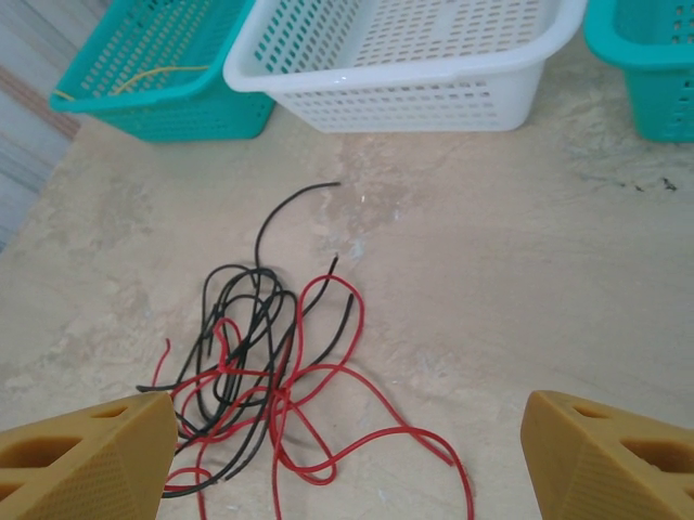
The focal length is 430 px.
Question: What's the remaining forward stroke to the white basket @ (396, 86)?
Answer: 22.5 centimetres

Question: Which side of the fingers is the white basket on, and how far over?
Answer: right 3.0 centimetres

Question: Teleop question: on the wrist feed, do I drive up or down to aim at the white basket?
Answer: up

